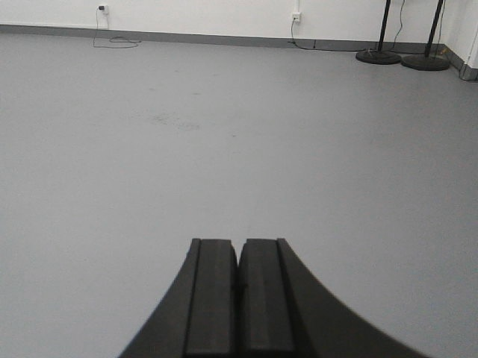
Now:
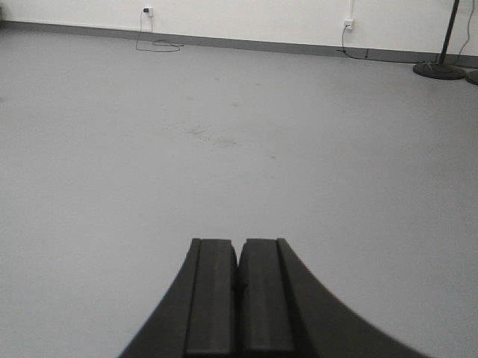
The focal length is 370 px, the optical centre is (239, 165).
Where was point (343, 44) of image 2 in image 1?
[292, 36]
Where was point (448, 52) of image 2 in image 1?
[385, 40]
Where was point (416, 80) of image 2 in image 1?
[358, 66]
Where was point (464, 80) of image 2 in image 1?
[399, 64]
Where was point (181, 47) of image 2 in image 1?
[139, 43]
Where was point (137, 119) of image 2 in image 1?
[102, 110]
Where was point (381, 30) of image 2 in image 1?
[325, 22]
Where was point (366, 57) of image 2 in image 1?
[314, 48]
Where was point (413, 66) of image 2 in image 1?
[355, 53]
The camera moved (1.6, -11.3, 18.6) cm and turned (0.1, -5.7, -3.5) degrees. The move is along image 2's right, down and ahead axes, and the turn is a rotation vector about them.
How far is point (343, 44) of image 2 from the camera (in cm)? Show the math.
Same point in image 1: (292, 36)
Lens distortion: small
Corrected for the turn = (292, 36) rotated by (-0.1, 5.7, 3.5) degrees = (338, 39)
Shift in x = 338 - 343 = -5 px, too small to triangulate
Depth by eye ≈ 342.4 cm
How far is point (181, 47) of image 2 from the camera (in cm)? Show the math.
Same point in image 1: (139, 43)
Lens distortion: small
Corrected for the turn = (139, 43) rotated by (-0.1, 5.7, 3.5) degrees = (185, 42)
Shift in y = 42 - 47 = -5 px, too small to triangulate
Depth by eye ≈ 381.6 cm
